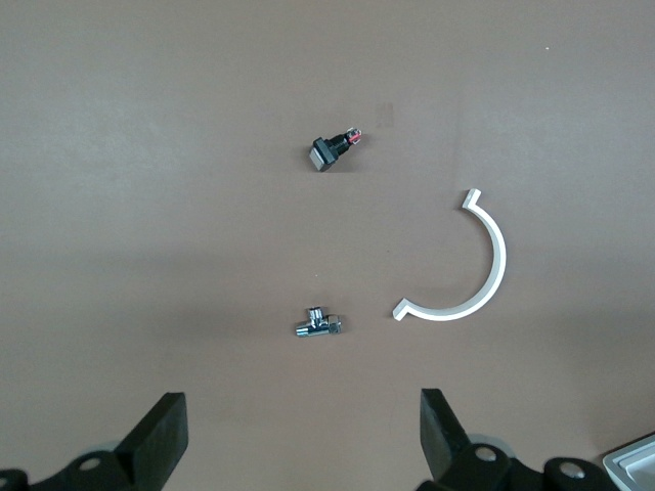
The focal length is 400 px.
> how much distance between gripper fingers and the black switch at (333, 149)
36.0 cm
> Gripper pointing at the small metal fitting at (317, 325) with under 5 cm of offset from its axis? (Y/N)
N
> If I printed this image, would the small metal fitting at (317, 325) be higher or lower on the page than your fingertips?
higher
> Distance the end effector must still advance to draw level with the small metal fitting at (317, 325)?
35.7 cm
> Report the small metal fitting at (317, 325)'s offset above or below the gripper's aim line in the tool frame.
down 7.0 cm
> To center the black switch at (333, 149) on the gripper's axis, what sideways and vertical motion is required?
right 1.3 cm, up 15.4 cm
